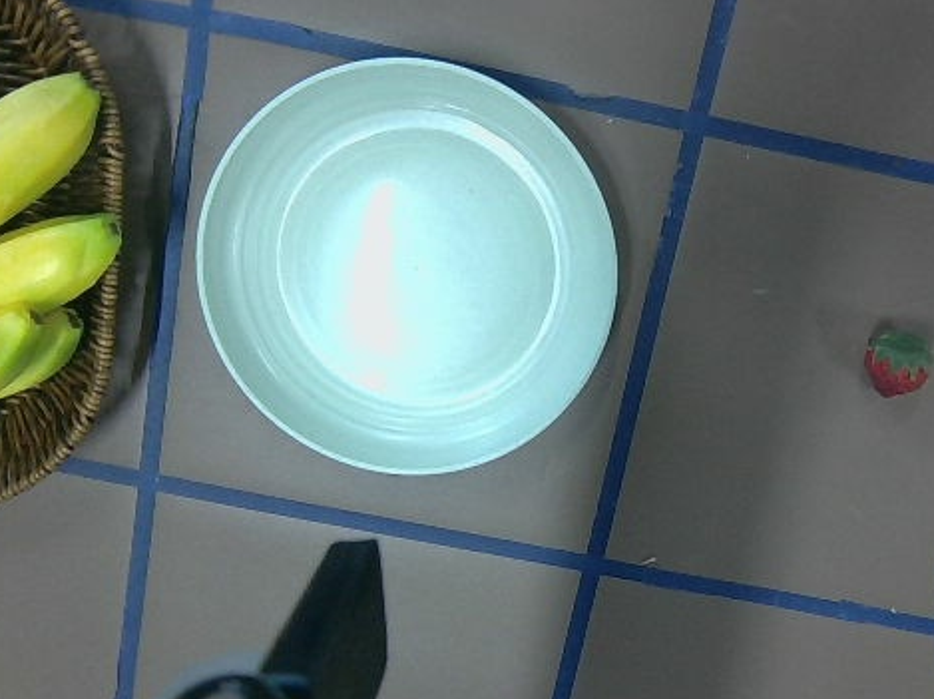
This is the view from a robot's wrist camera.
[request] Answer right or left: where is the wicker basket at (x=22, y=36) relative to the plate at (x=407, y=253) in the photo?
[reply] Left
[request] Is the plate at (x=407, y=253) too wide for a 100 millimetres grip? True or false?
[reply] True
[request] Relative to the photo, should the plate at (x=407, y=253) be pushed down or up so it arrives at the wicker basket at (x=22, y=36)?
[reply] Up
